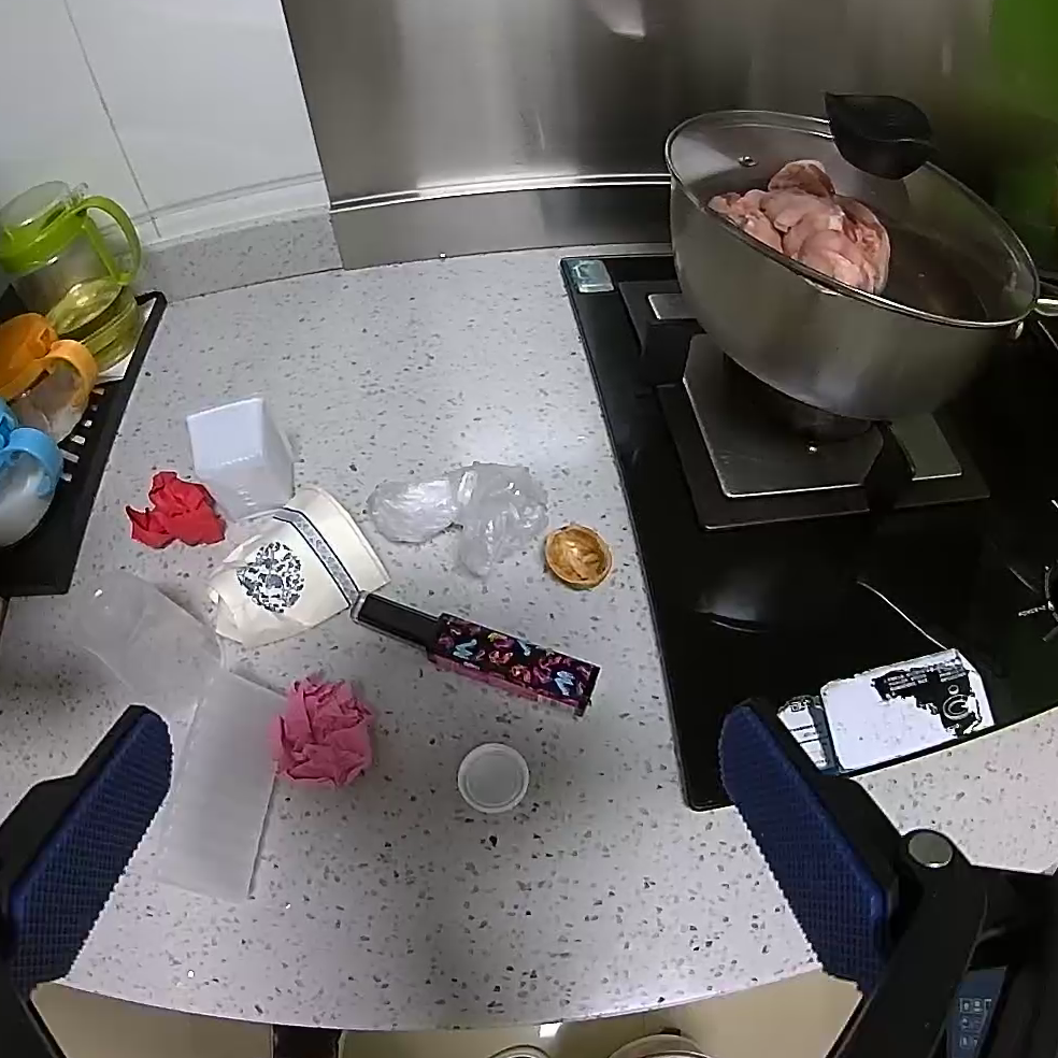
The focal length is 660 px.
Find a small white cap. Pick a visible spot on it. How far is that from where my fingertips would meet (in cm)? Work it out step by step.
Where the fingertips would meet: pixel (445, 709), depth ≈ 12.9 cm
Small white cap: pixel (491, 777), depth ≈ 29.2 cm
Forward = object depth − fingertip depth = 29.2 − 12.9 = 16.3 cm
Right of the fingertips ≈ 2.3 cm
Down from the fingertips ≈ 8.0 cm
Distance = √(forward² + right² + down²) = √(16.3² + 2.3² + 8.0²) = 18.3 cm
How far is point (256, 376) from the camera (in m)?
0.47
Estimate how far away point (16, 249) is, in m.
0.39
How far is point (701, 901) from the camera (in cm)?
24.9
